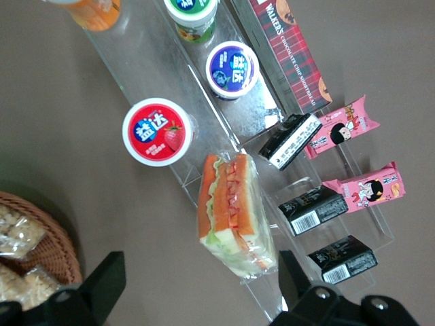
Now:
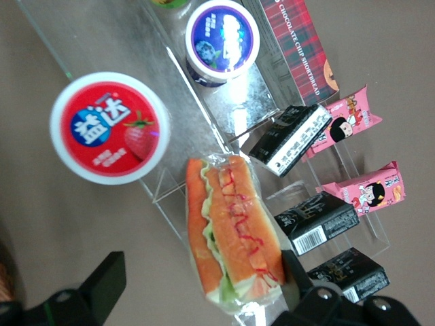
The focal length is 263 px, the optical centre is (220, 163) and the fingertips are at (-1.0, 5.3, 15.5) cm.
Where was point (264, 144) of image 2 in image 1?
[269, 144]
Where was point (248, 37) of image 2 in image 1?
[250, 67]
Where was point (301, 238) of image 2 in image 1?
[298, 220]
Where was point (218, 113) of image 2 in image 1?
[234, 121]
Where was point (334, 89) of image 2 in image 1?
[327, 101]
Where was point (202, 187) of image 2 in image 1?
[213, 175]
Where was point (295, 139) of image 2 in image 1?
[291, 141]
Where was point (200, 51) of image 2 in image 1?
[216, 78]
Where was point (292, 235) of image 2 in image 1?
[291, 217]
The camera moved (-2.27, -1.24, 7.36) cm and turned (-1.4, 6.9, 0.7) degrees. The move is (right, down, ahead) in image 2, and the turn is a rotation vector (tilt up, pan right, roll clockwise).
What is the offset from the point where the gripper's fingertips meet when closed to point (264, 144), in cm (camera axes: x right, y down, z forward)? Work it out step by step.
In image 1: (269, 144)
Lens distortion: small
Without the rotation = (269, 144) rotated by (1.4, -6.9, -0.7) degrees = (237, 137)
Parallax in x = 237 - 264 = -27 px
Pixels from centre = 237 - 220 = 17 px
Depth = (focal length × move right - pixels from centre × move ahead) / parallax = (263 × (-2.27) - 17 × 7.36) / (-27) = (-597.01 - 125.12) / (-27) = -722.13 / (-27) = 26.7 cm
Right of the camera = (x - centre x) × depth / focal length = (264 - 220) × 26.7 / 263 = 4.5 cm
Down from the camera = (y - centre y) × depth / focal length = (144 - 163) × 26.7 / 263 = -1.9 cm
From the fingertips = (right, down, depth) - fingertips = (4.5, -1.9, 26.7) - (-1.0, 5.3, 15.5) = (5.5, -7.2, 11.2) cm
Is that point where the fingertips would close? no
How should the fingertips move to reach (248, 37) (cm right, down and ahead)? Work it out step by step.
In image 1: (250, 67)
Lens distortion: small
Without the rotation = (250, 67) rotated by (1.4, -6.9, -0.7) degrees = (217, 60)
Parallax in x = 217 - 248 = -31 px
Pixels from centre = 217 - 220 = -3 px
Depth = (focal length × move right - pixels from centre × move ahead) / parallax = (263 × (-2.27) - (-3) × 7.36) / (-31) = (-597.01 - (-22.08)) / (-31) = -574.93 / (-31) = 18.5 cm
Right of the camera = (x - centre x) × depth / focal length = (248 - 220) × 18.5 / 263 = 2.0 cm
Down from the camera = (y - centre y) × depth / focal length = (37 - 163) × 18.5 / 263 = -8.9 cm
From the fingertips = (right, down, depth) - fingertips = (2.0, -8.9, 18.5) - (-1.0, 5.3, 15.5) = (3.0, -14.2, 3.0) cm
Is that point where the fingertips would close? no
